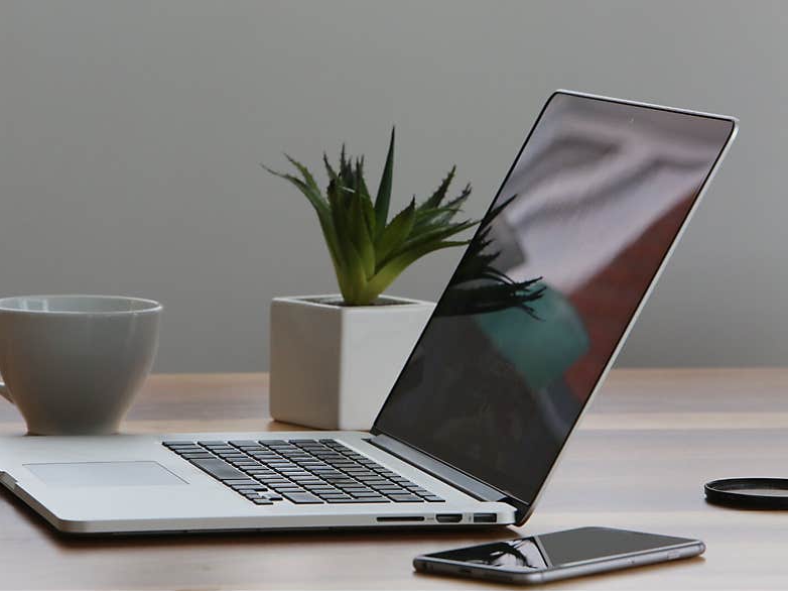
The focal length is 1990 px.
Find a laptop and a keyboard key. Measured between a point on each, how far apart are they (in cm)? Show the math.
Laptop: at (452, 375), depth: about 106.7 cm
Keyboard key: at (219, 469), depth: about 99.4 cm
Difference in the image plane: about 12.9 cm
Depth difference = 106.7 - 99.4 = 7.3 cm
Distance = sqrt(difference in the image plane^2 + depth difference^2) = sqrt(12.9^2 + 7.3^2) = 14.8 cm
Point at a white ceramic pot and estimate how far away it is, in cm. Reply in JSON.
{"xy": [339, 357], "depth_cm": 117.2}
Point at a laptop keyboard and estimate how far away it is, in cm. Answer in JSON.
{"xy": [298, 472], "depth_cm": 99.1}
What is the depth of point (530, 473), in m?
0.945
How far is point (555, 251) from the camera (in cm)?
102.3
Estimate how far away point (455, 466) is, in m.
1.006
